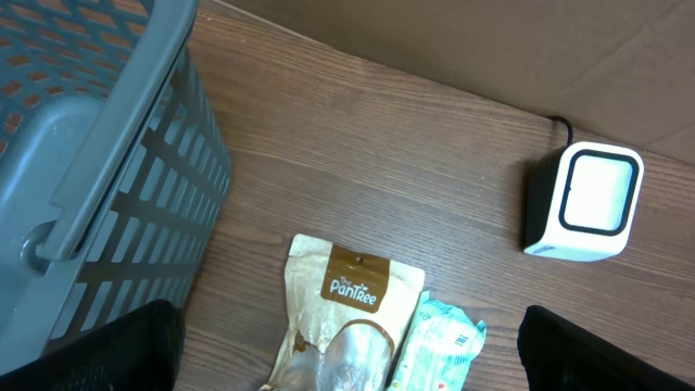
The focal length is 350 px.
Is the grey basket seen at column 88, row 141 found to the left or right of the Pantree pouch seen at column 348, row 304 in this wrist-cam image?
A. right
B. left
B
Is the Pantree pouch seen at column 348, row 304 located up or down from the grey basket seen at column 88, row 141, as seen in the picture?
A. up
B. down
B
Is the teal pack seen at column 441, row 342 sitting left or right of the grey basket seen at column 88, row 141 in the photo?
A. right
B. left
A
